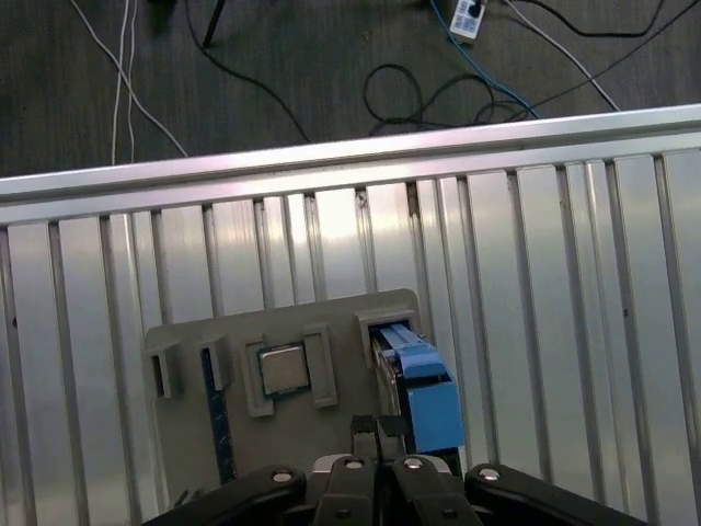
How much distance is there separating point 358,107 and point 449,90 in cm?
25.6

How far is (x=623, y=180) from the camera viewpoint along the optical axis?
345 millimetres

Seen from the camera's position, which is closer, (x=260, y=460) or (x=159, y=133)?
(x=260, y=460)

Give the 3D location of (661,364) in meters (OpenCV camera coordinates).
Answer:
(0.249, 0.076, 0.341)

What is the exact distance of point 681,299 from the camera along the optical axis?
342 mm

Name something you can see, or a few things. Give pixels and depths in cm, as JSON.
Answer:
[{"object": "holder block", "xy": [330, 312], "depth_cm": 32.8}, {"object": "processor chip", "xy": [283, 369], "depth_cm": 31.7}, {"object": "disk", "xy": [429, 400], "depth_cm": 17.7}]

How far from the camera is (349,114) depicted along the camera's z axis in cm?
118.4

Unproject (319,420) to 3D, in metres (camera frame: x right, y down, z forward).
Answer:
(-0.021, 0.114, 0.325)

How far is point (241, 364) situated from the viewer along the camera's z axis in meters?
0.323

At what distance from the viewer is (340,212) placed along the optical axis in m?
0.340

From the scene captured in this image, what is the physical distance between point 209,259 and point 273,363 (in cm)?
9.7

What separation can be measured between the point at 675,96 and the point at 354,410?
4.633ft

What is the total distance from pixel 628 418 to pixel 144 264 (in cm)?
39.9

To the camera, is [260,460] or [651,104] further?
[651,104]

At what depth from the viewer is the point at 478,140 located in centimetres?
34.1

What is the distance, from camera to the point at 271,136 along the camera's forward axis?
46.43 inches

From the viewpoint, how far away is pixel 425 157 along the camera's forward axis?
0.346m

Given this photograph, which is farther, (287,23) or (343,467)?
(287,23)
